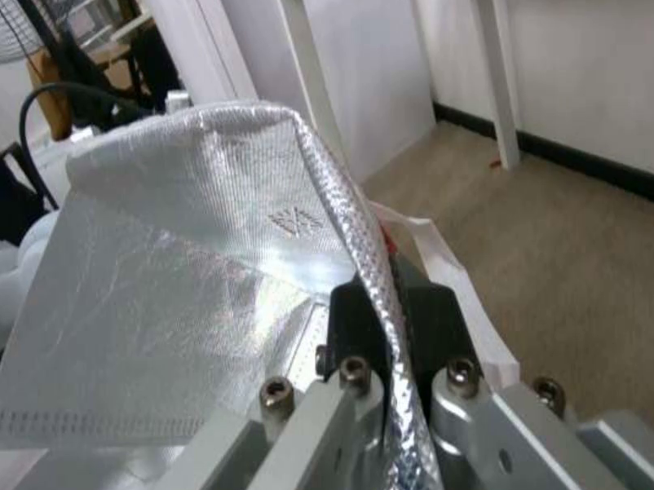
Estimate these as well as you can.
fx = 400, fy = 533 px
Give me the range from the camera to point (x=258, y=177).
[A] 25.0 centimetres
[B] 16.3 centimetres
B
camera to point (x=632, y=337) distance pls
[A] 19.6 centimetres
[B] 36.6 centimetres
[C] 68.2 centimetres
C
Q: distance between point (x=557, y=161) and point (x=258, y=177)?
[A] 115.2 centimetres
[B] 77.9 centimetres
A
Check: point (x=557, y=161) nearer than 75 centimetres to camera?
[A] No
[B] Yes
A
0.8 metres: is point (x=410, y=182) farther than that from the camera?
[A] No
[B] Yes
B
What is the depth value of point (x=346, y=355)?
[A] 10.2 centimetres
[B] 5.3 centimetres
A
